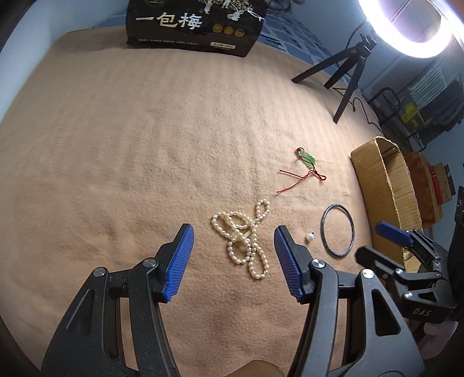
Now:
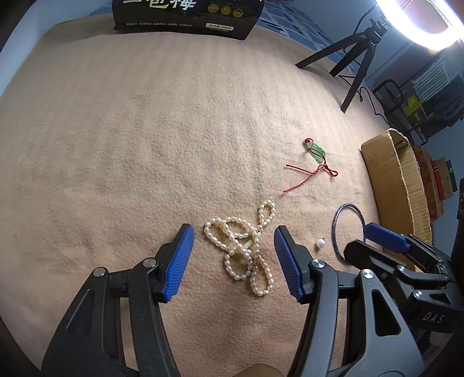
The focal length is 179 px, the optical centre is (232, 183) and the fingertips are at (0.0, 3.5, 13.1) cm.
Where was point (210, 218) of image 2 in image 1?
[216, 211]
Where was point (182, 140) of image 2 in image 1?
[193, 149]
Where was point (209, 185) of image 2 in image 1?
[215, 186]
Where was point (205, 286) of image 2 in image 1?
[211, 268]
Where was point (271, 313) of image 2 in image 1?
[268, 296]
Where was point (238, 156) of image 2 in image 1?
[239, 162]
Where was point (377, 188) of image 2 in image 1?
[365, 191]
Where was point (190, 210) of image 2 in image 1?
[200, 205]
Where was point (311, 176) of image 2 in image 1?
[301, 179]
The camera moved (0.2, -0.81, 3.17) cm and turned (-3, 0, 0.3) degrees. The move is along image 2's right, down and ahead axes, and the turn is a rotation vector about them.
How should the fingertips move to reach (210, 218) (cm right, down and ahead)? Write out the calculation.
In image 1: (216, 211)
Lens distortion: small
Corrected for the turn = (216, 211) rotated by (3, 0, -0.3) degrees = (216, 202)
Shift in y = 202 - 218 = -16 px
Pixels from centre = 202 - 183 = 19 px
Depth = (focal length · move down - pixels from centre · move ahead) / shift = (179 · (-0.81) - 19 · 3.17) / (-16) = (-144.99 - 60.23) / (-16) = -205.22 / (-16) = 12.8 cm
Right of the camera = (x - centre x) · depth / focal length = (210 - 232) · 12.8 / 179 = -1.6 cm
Down from the camera = (y - centre y) · depth / focal length = (218 - 183) · 12.8 / 179 = 2.5 cm
From the fingertips = (right, down, depth) - fingertips = (-1.6, 2.5, 12.8) - (0.0, 3.5, 13.1) = (-1.6, -1.0, -0.3) cm
Would closing now pinch that exact spot? yes
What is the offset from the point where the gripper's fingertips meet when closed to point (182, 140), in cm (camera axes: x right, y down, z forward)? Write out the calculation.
In image 1: (193, 149)
Lens distortion: too large to triangulate
Estimated depth ≈ 14.2 cm
Right of the camera ≈ -4.2 cm
Down from the camera ≈ -3.5 cm
From the fingertips = (right, down, depth) - fingertips = (-4.2, -3.5, 14.2) - (0.0, 3.5, 13.1) = (-4.2, -7.0, 1.1) cm
Would closing now pinch that exact spot? no
